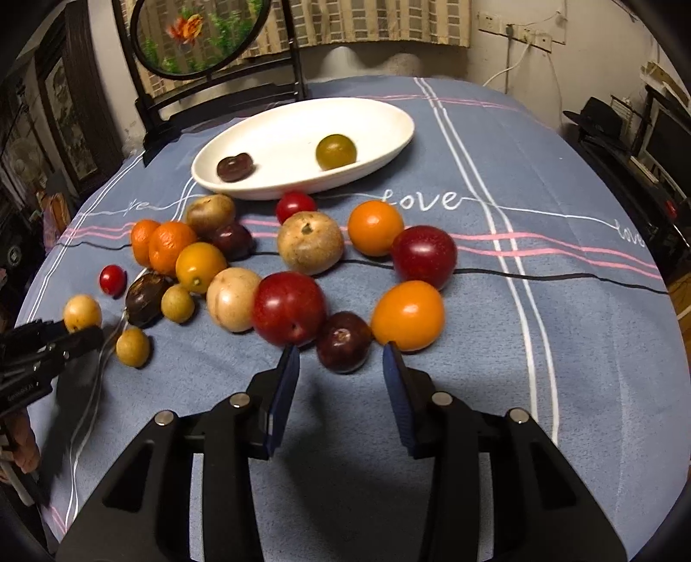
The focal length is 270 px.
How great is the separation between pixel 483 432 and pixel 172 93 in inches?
59.58

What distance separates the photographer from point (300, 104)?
0.33 m

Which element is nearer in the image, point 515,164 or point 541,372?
point 541,372

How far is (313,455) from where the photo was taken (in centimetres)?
10.8

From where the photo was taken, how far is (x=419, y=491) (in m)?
0.09

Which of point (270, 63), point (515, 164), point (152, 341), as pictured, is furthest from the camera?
point (270, 63)

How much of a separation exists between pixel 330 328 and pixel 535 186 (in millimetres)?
239

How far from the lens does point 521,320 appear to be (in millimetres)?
130

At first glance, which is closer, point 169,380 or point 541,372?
point 541,372

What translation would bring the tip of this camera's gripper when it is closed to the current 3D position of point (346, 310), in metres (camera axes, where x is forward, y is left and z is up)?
(0.027, -0.002, 0.020)

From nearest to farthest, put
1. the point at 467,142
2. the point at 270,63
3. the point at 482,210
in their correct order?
1. the point at 482,210
2. the point at 467,142
3. the point at 270,63

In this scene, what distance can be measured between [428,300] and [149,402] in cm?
18.4

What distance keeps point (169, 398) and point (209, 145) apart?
30.0 centimetres

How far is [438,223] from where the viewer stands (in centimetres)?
18.9

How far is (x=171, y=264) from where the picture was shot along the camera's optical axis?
171 millimetres

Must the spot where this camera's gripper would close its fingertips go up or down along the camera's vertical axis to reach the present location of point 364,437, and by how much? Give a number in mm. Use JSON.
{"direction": "down", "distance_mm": 38}

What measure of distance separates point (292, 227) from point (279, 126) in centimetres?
25.4

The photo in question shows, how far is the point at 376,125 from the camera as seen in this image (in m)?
0.29

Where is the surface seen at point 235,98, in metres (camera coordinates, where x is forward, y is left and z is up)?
(0.385, 0.201, 0.348)

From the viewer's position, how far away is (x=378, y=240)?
0.16m

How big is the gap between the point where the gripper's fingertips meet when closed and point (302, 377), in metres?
0.03

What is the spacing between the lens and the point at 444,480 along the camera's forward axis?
0.04m

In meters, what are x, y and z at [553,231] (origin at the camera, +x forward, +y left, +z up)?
(0.161, -0.171, 0.041)

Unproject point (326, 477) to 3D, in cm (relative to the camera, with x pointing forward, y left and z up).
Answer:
(10.1, 0.7, -9.2)

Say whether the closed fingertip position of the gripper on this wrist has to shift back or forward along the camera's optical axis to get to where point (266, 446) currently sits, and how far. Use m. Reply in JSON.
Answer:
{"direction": "back", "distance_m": 0.068}

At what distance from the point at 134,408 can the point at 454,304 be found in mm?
223

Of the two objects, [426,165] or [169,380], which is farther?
[426,165]
